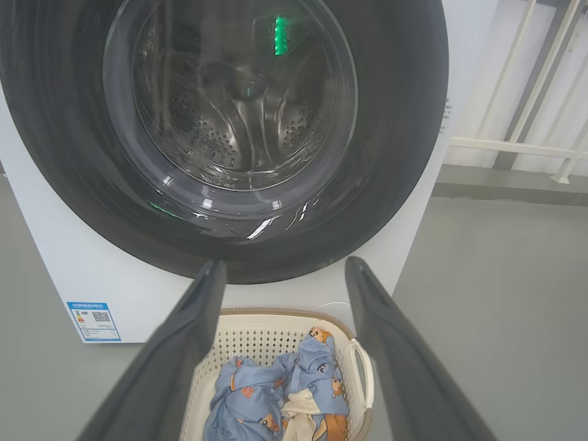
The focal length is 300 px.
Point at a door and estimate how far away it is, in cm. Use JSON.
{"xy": [391, 184], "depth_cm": 39.1}
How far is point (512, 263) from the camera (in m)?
0.938
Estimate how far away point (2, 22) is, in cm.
27.0
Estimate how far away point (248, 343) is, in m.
0.548
